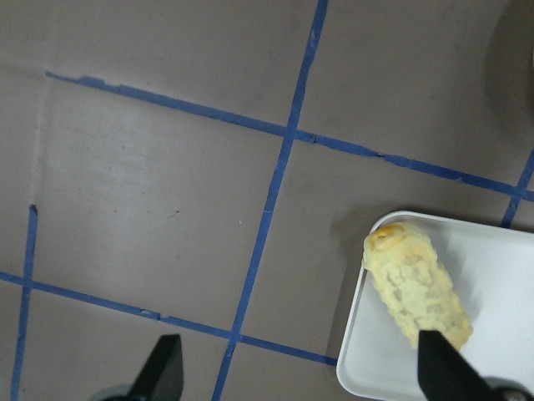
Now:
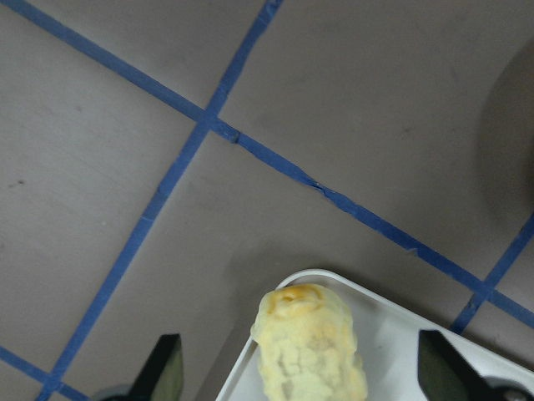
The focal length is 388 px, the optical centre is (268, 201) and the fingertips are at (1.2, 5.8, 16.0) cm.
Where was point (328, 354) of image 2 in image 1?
[419, 265]
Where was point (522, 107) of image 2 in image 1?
[513, 54]
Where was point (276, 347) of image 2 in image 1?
[383, 269]
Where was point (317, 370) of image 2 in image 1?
[415, 277]
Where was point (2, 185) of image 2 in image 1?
[167, 217]
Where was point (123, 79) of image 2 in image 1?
[226, 123]
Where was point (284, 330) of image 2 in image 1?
[385, 257]
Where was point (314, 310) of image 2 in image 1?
[402, 239]
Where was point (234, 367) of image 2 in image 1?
[356, 290]
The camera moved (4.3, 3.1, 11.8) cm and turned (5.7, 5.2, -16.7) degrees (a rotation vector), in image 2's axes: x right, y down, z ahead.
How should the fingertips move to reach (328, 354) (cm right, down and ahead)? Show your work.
Match in image 1: (419, 265)
Lens distortion: small
Corrected for the turn = (419, 265) rotated by (-5.7, -5.2, 16.7) degrees = (354, 339)
Disparity in x = 354 - 328 = 26 px
Pixels from centre = 354 - 268 = 86 px
Depth = (focal length * move right - pixels from centre * move ahead) / disparity = (388 * 4.3 - 86 * 11.8) / 26 = (1668.4 - 1014.8) / 26 = 653.6 / 26 = 25.1 cm
Right of the camera = (x - centre x) * depth / focal length = (328 - 268) * 25.1 / 388 = 3.9 cm
Down from the camera = (y - centre y) * depth / focal length = (354 - 201) * 25.1 / 388 = 9.9 cm
From the fingertips = (right, down, depth) - fingertips = (3.9, 9.9, 25.1) - (1.2, 5.8, 16.0) = (2.7, 4.1, 9.1) cm
Between the fingers? no
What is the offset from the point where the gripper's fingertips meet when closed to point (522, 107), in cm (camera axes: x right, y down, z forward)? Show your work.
Match in image 1: (513, 54)
Lens distortion: small
Corrected for the turn = (513, 54) rotated by (-5.7, -5.2, 16.7) degrees = (485, 168)
Disparity in y = 168 - 107 = 61 px
Pixels from centre = 168 - 201 = -33 px
Depth = (focal length * move down - pixels from centre * move ahead) / disparity = (388 * 3.1 - (-33) * 11.8) / 61 = (1202.8 - (-389.4)) / 61 = 1592.2 / 61 = 26.1 cm
Right of the camera = (x - centre x) * depth / focal length = (522 - 268) * 26.1 / 388 = 17.1 cm
Down from the camera = (y - centre y) * depth / focal length = (107 - 201) * 26.1 / 388 = -6.3 cm
From the fingertips = (right, down, depth) - fingertips = (17.1, -6.3, 26.1) - (1.2, 5.8, 16.0) = (15.9, -12.1, 10.1) cm
Between the fingers? no
